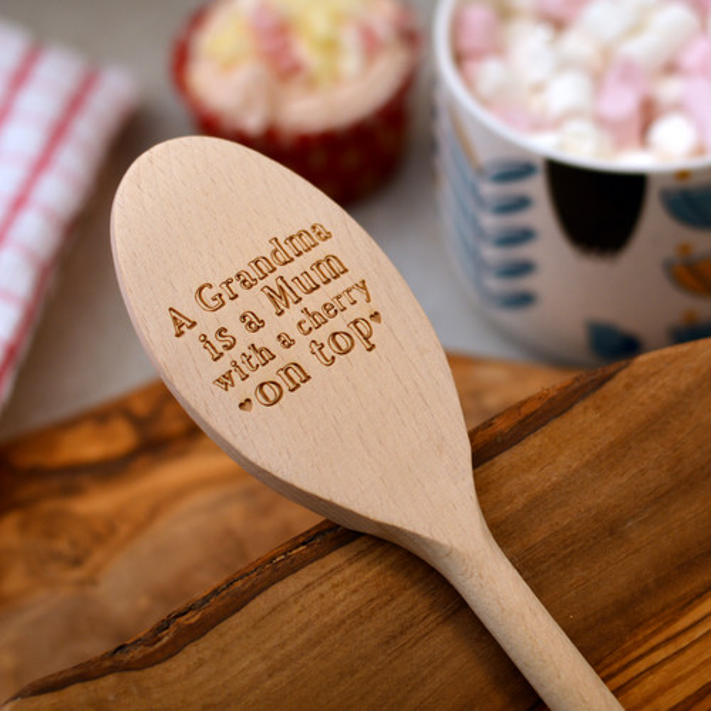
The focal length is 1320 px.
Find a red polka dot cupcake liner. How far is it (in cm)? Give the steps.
Position in the image: (329, 148)
Edges: (178, 91), (403, 154)
Size in pixels = sqrt((403 - 178)**2 + (154 - 91)**2) = 234 px
Real size ~ 6.5 cm
Distance from the camera = focal length * real size / size in pixels = 1320 * 6.5 / 234 = 36.7 cm
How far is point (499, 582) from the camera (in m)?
0.208
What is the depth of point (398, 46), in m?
0.367
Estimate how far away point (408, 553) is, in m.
0.216
